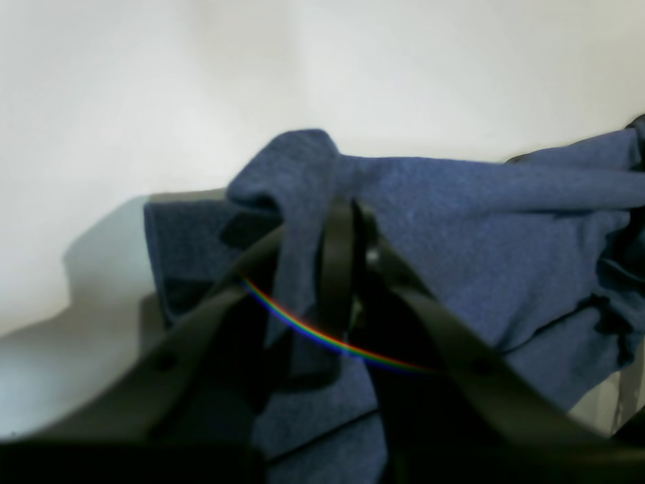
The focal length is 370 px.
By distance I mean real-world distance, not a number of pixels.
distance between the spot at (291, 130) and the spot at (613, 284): 35cm.
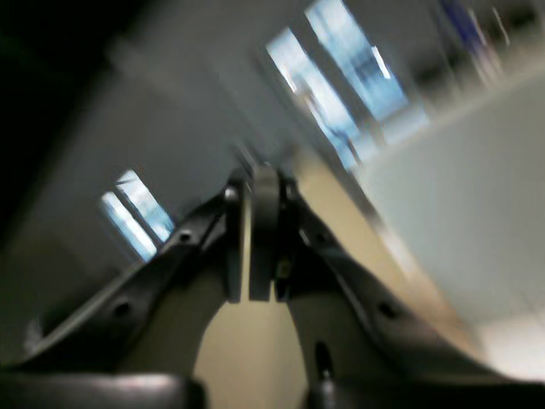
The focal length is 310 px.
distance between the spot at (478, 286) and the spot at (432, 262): 8cm.
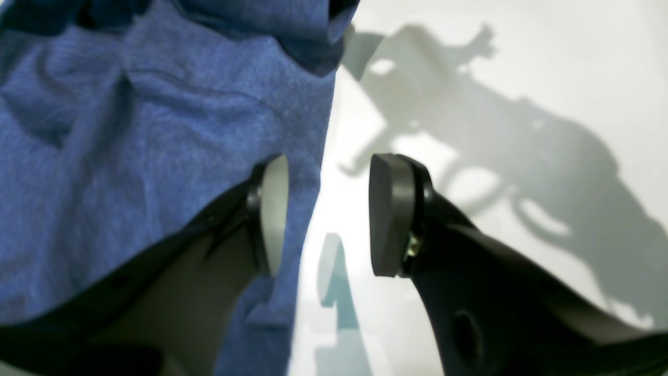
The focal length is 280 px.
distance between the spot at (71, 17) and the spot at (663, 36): 57cm.
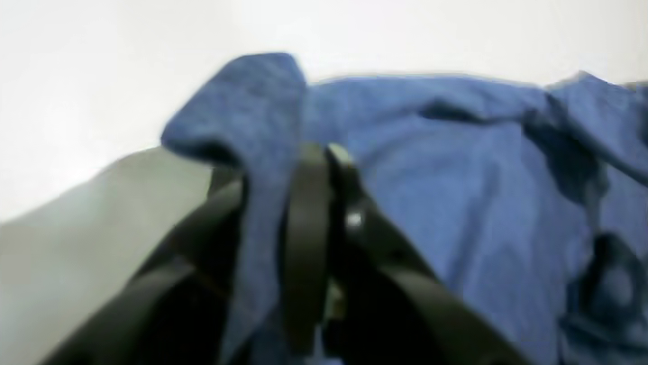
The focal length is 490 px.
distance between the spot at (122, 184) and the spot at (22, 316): 6cm.
